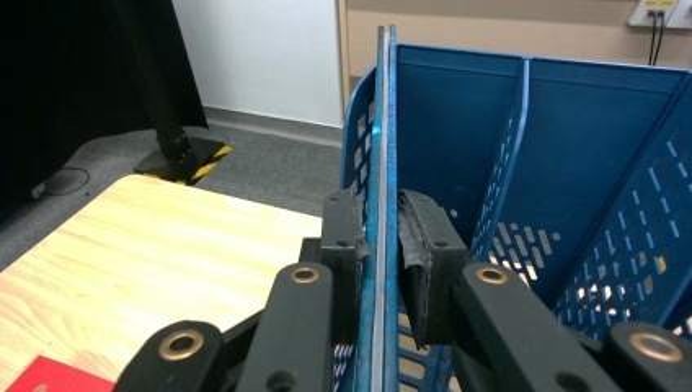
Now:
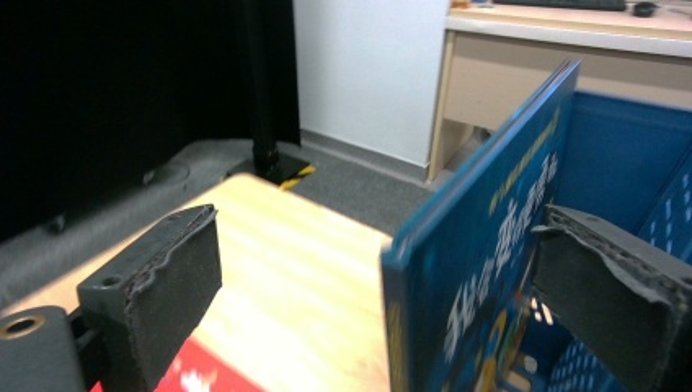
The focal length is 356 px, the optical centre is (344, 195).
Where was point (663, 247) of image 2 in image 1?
[494, 192]
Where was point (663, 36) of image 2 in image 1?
out of view
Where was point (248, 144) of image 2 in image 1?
[152, 134]
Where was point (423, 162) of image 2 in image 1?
[339, 123]
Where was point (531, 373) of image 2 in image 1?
hidden
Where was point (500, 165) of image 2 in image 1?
moved
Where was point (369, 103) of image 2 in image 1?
[273, 71]
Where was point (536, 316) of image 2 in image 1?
hidden
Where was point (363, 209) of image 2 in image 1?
[287, 182]
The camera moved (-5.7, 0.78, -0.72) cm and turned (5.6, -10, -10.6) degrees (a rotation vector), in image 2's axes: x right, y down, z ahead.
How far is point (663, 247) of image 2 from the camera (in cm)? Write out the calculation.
Match in image 1: (494, 192)
Lens distortion: small
Without the rotation = (494, 192) rotated by (-5.6, 10, 10.6) degrees = (569, 265)
Shift in x = 569 − 663 = -94 px
Pixels from centre = 569 − 344 = 225 px
Depth = (focal length × move right − pixels from centre × move ahead) / shift = (356 × (-5.7) − 225 × (-0.72)) / (-94) = (-2029.2 − (-162)) / (-94) = -1867.2 / (-94) = 19.9 cm
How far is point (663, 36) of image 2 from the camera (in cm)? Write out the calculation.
Match in image 1: out of view, so can't triangulate
Estimated depth ≈ 99.8 cm
